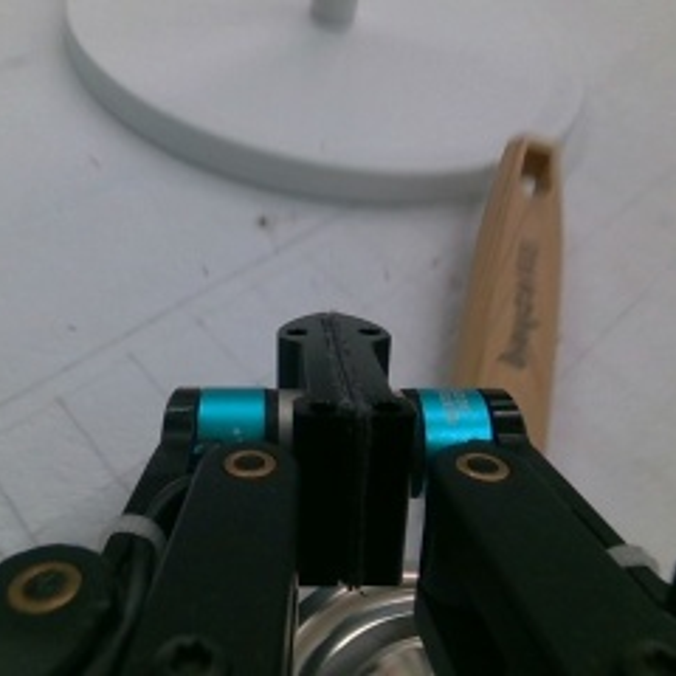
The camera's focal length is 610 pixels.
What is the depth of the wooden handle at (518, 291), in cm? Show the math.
Real size ≈ 2.2 cm
Edge pixels: (470, 287), (560, 296)
Size in pixels = √((560 − 470)² + (296 − 287)²) = 90 px
Distance from the camera = focal length × real size ÷ size in pixels = 610 × 2.2 ÷ 90 = 14.9 cm
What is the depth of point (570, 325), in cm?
17.6
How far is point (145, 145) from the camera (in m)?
0.202
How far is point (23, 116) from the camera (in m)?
0.204
